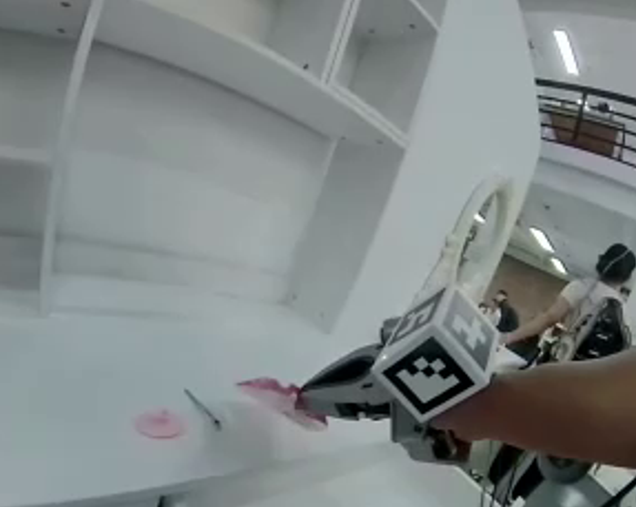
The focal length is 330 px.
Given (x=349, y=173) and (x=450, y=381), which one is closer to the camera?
(x=450, y=381)

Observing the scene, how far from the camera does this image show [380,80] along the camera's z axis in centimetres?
94.0

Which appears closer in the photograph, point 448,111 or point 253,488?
point 253,488

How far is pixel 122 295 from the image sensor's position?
0.614 m

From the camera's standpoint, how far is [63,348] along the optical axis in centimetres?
35.9

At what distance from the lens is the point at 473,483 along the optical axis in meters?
0.555

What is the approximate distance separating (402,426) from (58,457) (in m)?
0.321

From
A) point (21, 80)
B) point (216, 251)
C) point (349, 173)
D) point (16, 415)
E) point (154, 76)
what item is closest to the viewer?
point (16, 415)

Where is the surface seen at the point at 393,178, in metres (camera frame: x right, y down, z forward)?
(0.187, -0.188, 0.882)

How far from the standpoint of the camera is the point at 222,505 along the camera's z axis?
35.7 centimetres

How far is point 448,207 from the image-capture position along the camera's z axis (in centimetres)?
159.2

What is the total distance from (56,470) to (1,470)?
5.0 centimetres

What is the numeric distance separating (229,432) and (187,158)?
637 mm

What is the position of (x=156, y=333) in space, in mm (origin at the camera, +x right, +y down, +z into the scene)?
(-274, 128, 518)

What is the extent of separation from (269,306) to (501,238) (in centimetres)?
173.3

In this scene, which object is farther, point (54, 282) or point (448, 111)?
point (448, 111)

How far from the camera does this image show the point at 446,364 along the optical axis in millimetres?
244

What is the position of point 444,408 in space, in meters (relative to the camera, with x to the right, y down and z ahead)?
(0.107, 0.117, 0.254)

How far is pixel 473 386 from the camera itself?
0.241 m

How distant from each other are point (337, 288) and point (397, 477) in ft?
1.632

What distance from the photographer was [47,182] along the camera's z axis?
0.558 m

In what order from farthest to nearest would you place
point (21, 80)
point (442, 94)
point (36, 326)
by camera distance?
point (442, 94) → point (21, 80) → point (36, 326)

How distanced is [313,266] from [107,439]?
792 mm
